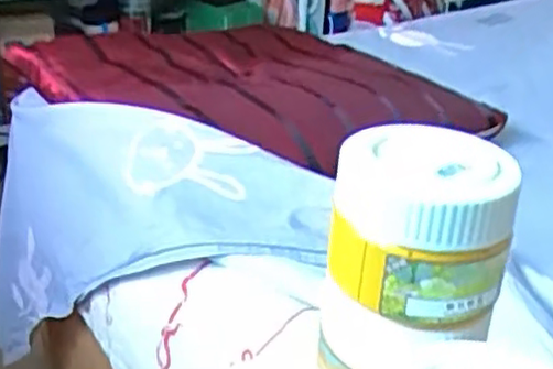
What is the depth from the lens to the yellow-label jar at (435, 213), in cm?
27.6
